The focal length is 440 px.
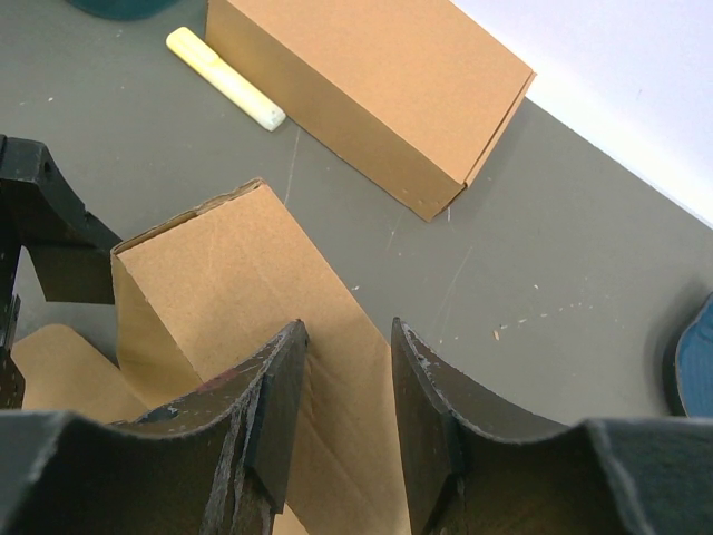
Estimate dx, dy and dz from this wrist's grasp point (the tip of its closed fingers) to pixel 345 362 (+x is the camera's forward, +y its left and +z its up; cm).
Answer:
(0.6, 0.0, -1.2)

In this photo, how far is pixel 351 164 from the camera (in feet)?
1.31

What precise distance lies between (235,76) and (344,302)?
0.30m

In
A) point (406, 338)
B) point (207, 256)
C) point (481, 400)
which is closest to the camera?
point (481, 400)

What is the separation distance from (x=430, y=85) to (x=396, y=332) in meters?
0.31

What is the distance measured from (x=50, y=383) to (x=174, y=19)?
1.057 feet

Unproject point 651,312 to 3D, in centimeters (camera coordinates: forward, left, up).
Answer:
(46.8, -31.9, -4.5)

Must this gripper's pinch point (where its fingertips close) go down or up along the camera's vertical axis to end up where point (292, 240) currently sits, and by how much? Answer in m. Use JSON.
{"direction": "up", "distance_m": 0.031}

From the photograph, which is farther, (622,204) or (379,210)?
(622,204)

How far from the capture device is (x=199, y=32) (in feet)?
1.29

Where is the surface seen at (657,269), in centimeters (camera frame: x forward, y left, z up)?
(49.5, -34.5, 0.2)

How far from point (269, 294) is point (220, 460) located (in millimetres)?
97

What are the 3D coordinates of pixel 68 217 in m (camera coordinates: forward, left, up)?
(0.181, 0.121, 0.022)

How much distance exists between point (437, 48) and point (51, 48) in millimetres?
323

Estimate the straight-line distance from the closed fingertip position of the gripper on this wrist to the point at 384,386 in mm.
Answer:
27

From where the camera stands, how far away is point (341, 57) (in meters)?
0.36

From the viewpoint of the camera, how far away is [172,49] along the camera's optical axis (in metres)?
0.37

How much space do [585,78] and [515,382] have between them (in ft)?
1.20

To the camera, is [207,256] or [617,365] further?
[617,365]

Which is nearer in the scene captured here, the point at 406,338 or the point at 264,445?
the point at 264,445

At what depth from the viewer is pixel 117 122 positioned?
34.2 centimetres

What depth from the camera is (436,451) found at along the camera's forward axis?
0.07 m

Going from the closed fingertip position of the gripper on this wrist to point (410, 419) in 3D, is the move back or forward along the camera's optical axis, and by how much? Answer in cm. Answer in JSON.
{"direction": "back", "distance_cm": 4.8}

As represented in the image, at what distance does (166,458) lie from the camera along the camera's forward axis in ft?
0.15

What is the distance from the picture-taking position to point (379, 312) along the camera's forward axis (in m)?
0.36

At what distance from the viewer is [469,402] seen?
8.2 cm

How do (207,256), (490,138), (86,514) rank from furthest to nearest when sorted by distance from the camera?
(490,138)
(207,256)
(86,514)
